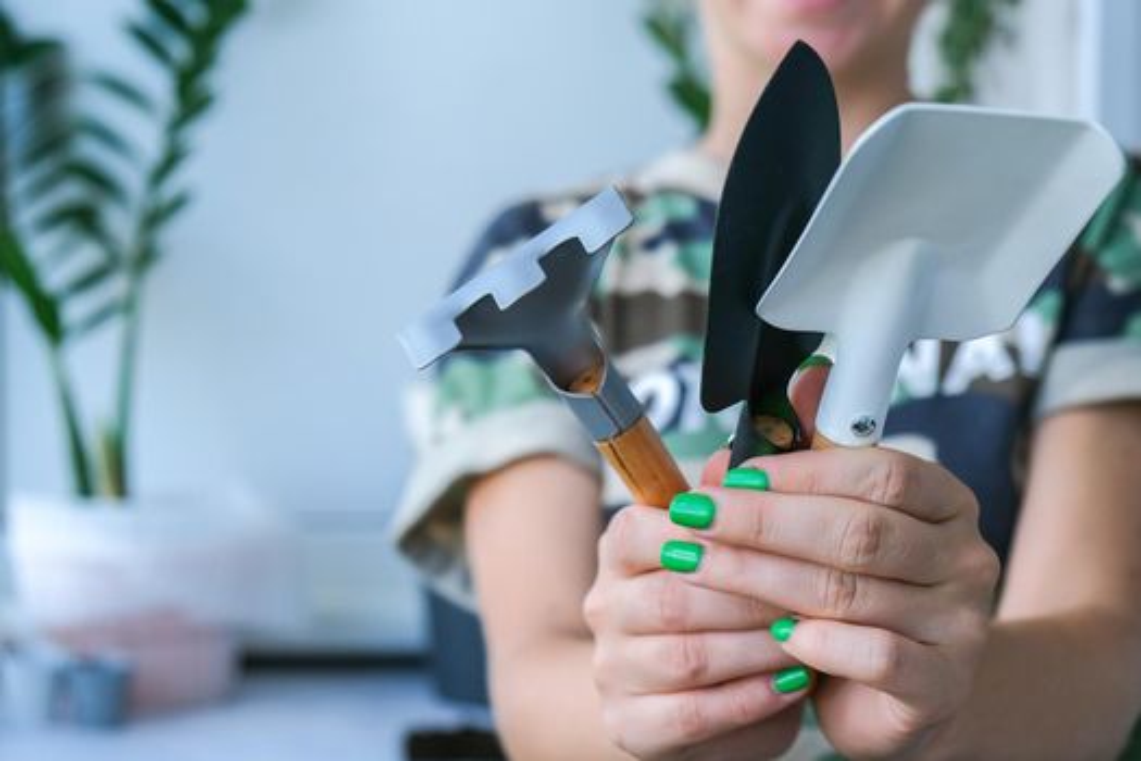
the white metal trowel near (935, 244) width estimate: 7 cm
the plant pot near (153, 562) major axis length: 19 cm
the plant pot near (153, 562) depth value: 154 cm
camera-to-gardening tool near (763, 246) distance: 67 cm
